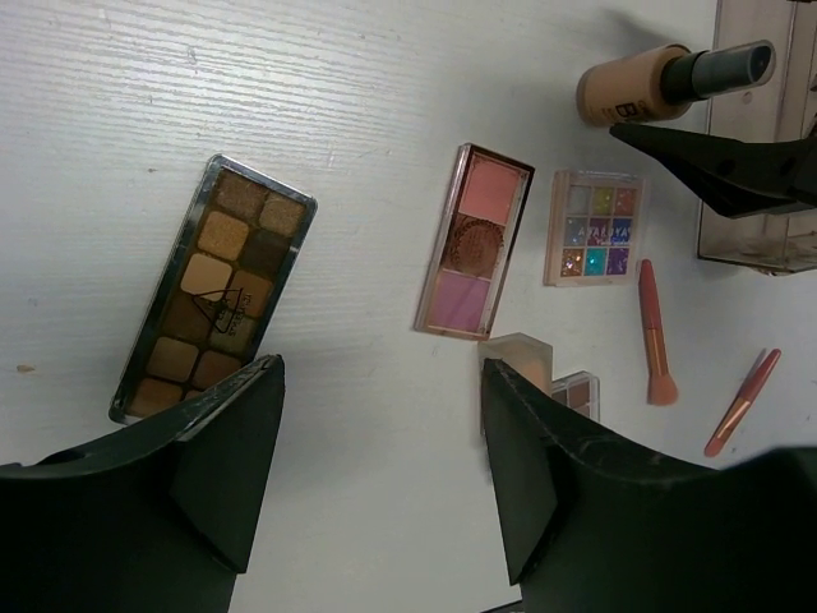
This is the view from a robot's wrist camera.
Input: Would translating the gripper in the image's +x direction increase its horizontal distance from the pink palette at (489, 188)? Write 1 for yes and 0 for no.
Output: 0
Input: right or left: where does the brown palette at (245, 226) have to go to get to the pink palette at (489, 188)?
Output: right
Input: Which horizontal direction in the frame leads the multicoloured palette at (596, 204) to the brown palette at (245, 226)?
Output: left
